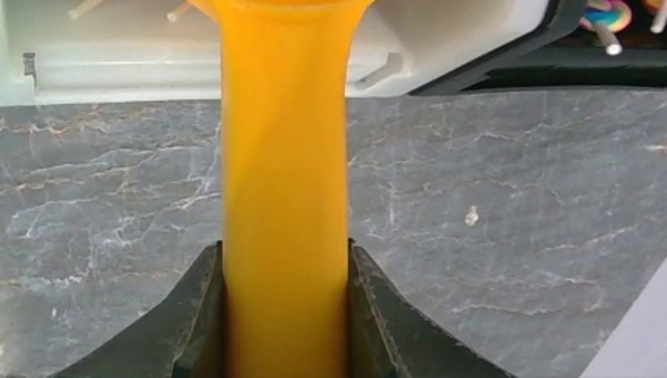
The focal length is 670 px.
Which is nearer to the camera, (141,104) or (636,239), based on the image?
(141,104)

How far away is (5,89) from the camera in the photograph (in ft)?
0.48

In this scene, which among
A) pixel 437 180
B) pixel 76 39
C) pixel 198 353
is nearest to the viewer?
pixel 198 353

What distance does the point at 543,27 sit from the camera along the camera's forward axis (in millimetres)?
152

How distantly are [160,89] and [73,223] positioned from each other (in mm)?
78

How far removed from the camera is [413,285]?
0.31 meters

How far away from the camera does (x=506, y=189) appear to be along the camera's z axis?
0.968ft

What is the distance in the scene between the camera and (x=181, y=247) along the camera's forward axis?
244mm

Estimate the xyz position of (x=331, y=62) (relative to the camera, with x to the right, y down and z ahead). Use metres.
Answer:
(0.000, -0.023, 0.122)

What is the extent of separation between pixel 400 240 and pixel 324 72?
0.572ft

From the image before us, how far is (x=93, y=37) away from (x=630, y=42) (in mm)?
166

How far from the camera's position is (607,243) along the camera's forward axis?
0.35 meters

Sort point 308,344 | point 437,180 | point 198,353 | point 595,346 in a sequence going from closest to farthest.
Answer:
point 198,353 < point 308,344 < point 437,180 < point 595,346

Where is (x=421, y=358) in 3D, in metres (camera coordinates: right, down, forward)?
(0.011, 0.022, 0.086)

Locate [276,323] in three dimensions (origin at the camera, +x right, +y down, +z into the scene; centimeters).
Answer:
(-1.0, 2.3, 11.4)

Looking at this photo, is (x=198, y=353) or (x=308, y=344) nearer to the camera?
(x=198, y=353)

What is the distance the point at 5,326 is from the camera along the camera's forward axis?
233 mm

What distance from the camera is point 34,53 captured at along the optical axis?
0.14 m

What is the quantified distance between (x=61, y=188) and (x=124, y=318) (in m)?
0.06

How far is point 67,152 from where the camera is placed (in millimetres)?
206

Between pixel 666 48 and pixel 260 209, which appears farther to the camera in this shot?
pixel 666 48

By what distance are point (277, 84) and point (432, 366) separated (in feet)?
0.19

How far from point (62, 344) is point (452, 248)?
16.8 cm
